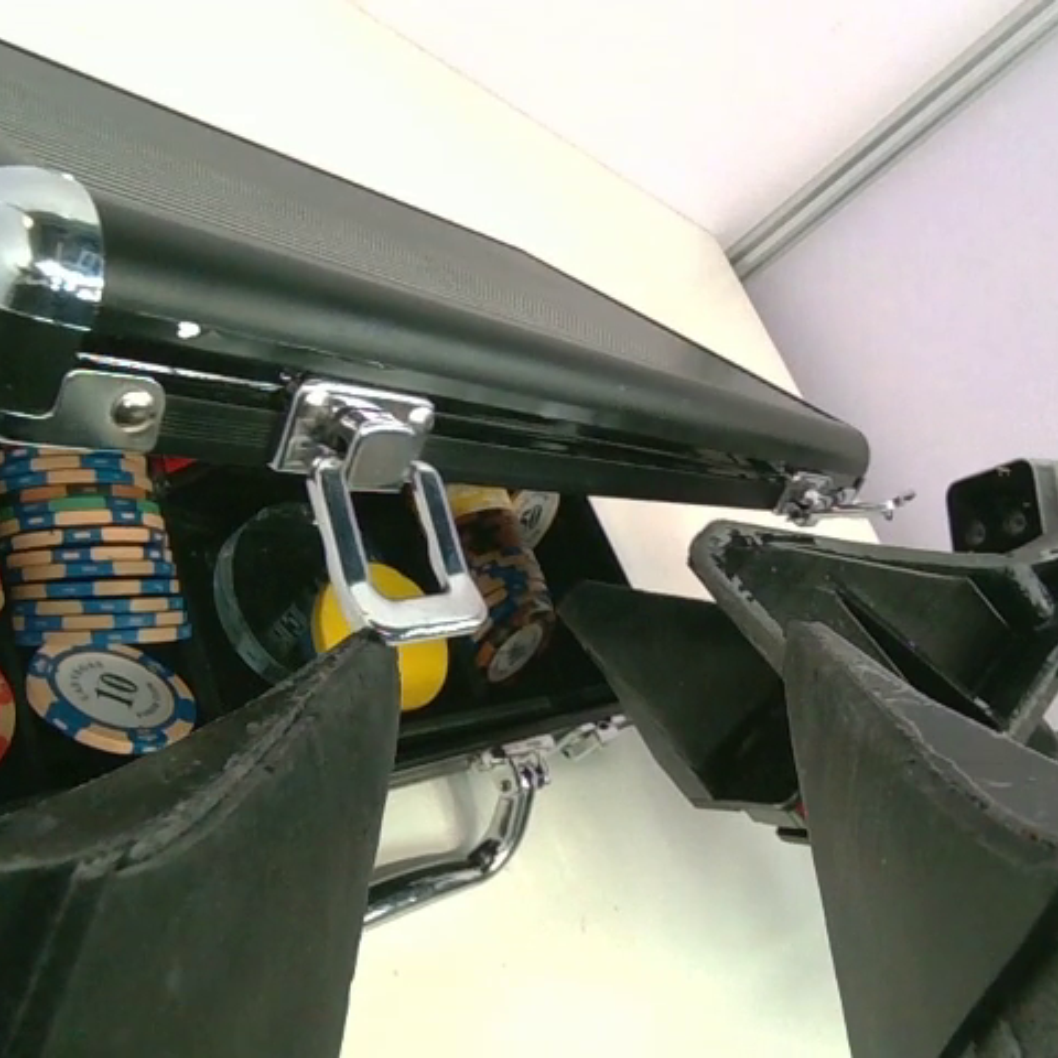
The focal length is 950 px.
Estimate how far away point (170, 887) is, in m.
0.07
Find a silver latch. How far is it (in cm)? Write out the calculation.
Pixel: (353, 435)
Edge pixels: (338, 383), (407, 641)
Span in pixels = √((407 − 338)² + (641 − 383)²) = 267 px
True span ≈ 4.2 cm
Distance = focal length × true span / span in pixels = 950 × 4.2 / 267 = 14.9 cm
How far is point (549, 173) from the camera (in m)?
0.72
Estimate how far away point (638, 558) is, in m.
0.50
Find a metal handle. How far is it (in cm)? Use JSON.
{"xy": [419, 882], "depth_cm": 28.5}
